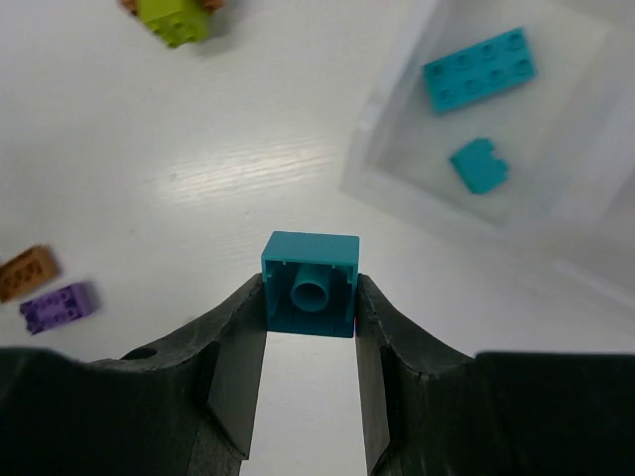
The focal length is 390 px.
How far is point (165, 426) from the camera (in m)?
0.058
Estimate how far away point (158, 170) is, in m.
0.319
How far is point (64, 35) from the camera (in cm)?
31.9
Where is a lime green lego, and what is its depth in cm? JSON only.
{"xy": [177, 20], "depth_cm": 25.1}
